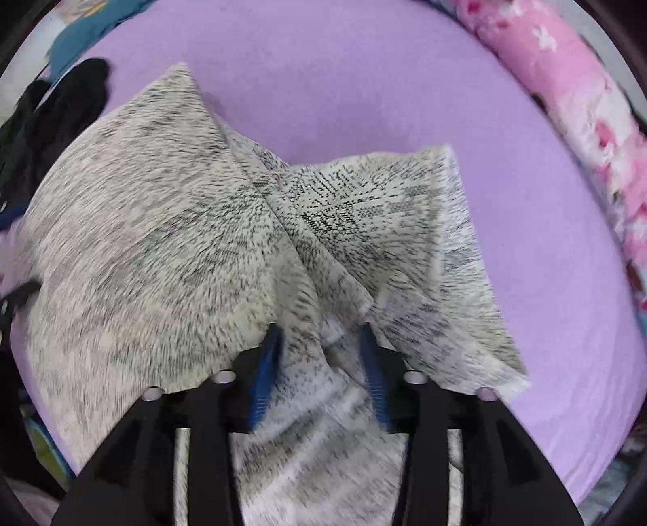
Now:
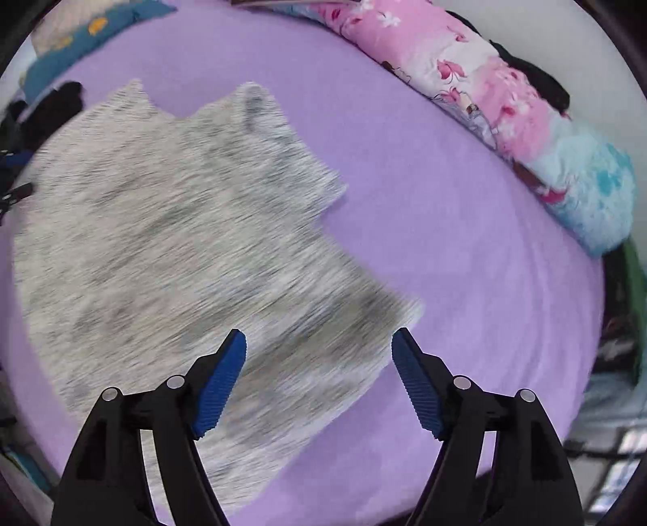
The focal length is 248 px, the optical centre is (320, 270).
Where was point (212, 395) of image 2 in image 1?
on the gripper
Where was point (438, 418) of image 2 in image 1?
on the gripper
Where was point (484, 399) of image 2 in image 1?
on the gripper
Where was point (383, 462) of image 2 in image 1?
out of view
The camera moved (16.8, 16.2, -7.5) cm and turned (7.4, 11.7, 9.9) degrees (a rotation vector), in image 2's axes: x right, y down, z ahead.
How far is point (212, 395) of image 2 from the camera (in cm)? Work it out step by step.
In image 1: it moves with the camera, so can't triangulate
Estimated depth ≈ 7.4 cm
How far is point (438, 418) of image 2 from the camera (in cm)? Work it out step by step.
In image 1: it moves with the camera, so can't triangulate
Estimated depth ≈ 6.4 cm
